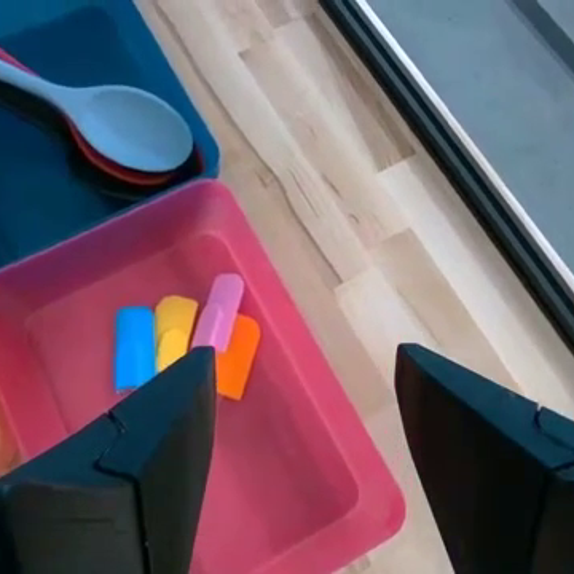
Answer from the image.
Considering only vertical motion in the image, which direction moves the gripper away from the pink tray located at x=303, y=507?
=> up
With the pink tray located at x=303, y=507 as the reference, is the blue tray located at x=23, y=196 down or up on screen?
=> up
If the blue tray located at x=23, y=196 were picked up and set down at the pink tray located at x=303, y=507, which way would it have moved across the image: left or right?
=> right
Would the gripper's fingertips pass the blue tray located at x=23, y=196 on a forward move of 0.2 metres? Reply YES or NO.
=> NO
